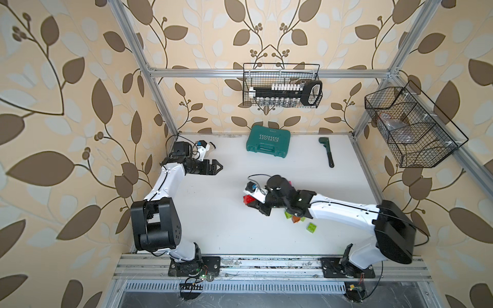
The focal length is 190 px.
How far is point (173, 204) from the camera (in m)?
0.468
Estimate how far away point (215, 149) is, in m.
1.152
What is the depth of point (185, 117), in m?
1.171
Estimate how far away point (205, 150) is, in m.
0.820
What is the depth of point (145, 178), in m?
0.954
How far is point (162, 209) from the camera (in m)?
0.447
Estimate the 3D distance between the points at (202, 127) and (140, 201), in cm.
83.4
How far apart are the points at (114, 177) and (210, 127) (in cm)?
62.5
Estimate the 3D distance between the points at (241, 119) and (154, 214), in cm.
80.9
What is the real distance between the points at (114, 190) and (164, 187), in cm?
39.6
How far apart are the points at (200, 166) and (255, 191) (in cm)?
26.1
